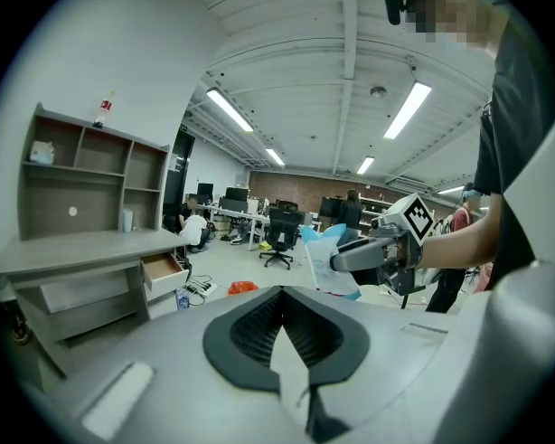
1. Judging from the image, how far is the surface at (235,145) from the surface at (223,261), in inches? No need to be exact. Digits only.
149
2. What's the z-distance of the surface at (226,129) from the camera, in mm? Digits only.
3010
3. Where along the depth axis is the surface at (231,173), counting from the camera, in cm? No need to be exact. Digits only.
510
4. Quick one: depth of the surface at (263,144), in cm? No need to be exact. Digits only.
356
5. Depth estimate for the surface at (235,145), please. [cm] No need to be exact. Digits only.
406
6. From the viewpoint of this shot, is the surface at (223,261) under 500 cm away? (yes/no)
yes
